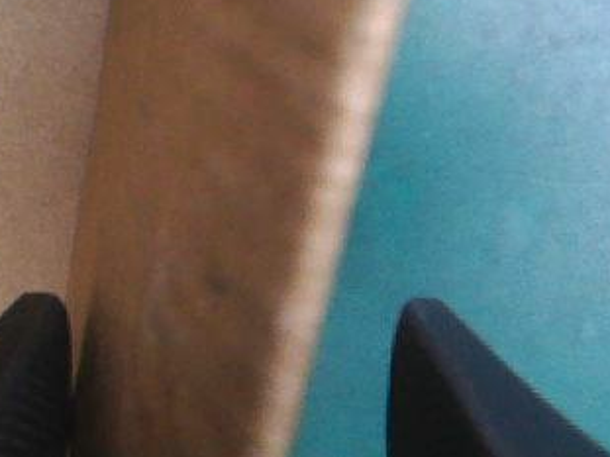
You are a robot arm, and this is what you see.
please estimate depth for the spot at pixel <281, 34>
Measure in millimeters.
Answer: 81 mm.
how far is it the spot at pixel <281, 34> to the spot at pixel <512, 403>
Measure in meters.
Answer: 0.042 m.
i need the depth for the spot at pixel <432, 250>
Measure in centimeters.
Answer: 17.2 cm.
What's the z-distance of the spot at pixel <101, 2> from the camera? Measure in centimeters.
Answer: 15.1 cm.
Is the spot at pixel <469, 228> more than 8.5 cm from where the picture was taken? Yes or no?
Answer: Yes.
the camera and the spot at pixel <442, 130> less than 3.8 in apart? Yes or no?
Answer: No.
